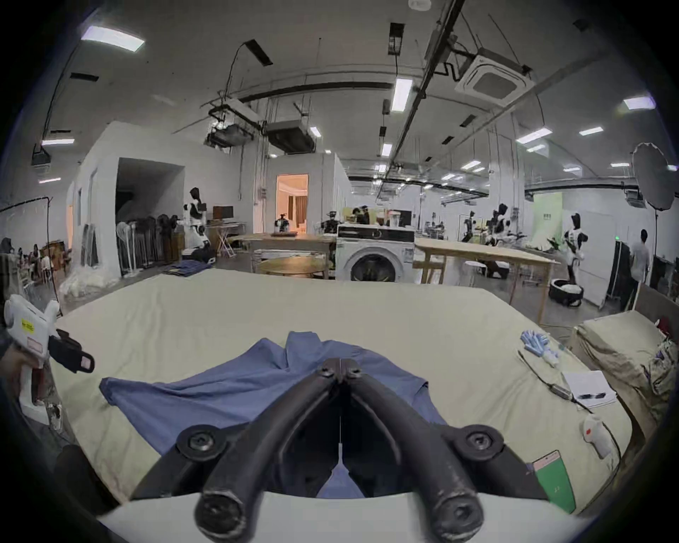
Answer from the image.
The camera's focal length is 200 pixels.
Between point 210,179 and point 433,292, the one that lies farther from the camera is point 210,179.
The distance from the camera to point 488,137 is 4.44m.
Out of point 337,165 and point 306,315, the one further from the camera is point 337,165.
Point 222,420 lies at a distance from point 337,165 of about 7.08m.
